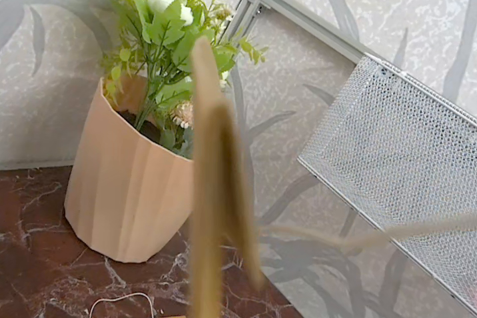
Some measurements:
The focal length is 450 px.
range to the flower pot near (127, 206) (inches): 22
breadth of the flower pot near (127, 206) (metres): 0.16
